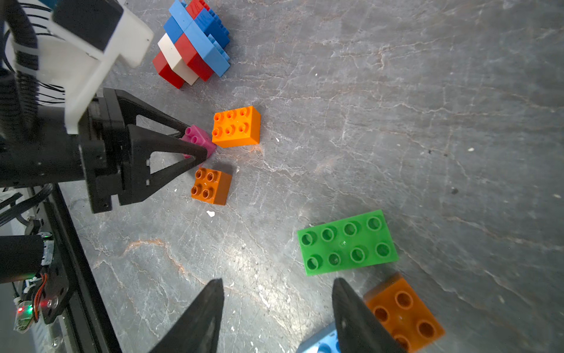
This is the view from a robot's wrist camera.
<question>If a laser pointer held at the green brick seen at (347, 243) put its dot on the orange brick seen at (236, 127), in which direction across the image was it shining, right or left?</question>
<answer>left</answer>
<question>If this photo were mirrored horizontally, would the green brick seen at (347, 243) appear to the right or left of the orange brick seen at (236, 127)?</question>
<answer>left</answer>
